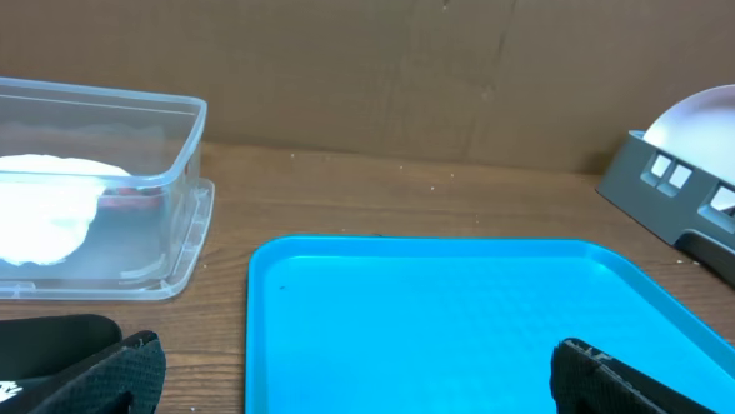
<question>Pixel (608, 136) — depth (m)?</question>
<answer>0.705 meters from the camera.</answer>
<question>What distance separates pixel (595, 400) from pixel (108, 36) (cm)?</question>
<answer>Roughly 60.2 centimeters.</answer>
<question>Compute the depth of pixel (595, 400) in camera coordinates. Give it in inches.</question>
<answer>Estimated at 3.1 inches.</answer>
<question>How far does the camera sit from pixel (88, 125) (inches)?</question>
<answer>Roughly 15.5 inches from the viewpoint.</answer>
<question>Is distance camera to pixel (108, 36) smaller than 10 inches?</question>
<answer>Nope</answer>
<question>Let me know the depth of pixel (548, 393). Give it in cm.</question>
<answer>Estimated at 29.6 centimeters.</answer>
